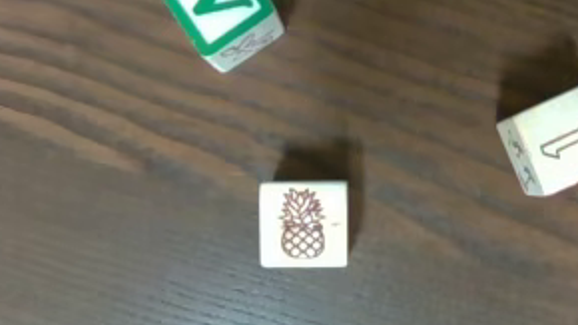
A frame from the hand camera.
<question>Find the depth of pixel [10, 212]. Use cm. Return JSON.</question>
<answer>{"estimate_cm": 26.6}</answer>
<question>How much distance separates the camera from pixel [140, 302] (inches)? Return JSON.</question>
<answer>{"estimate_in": 10.2}</answer>
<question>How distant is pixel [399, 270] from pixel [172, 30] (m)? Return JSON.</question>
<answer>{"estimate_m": 0.128}</answer>
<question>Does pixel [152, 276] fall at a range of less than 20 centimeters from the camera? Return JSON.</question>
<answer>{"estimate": false}</answer>
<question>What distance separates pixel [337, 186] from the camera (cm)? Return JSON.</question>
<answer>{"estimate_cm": 22.2}</answer>
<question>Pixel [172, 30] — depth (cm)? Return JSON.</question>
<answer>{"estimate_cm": 26.1}</answer>
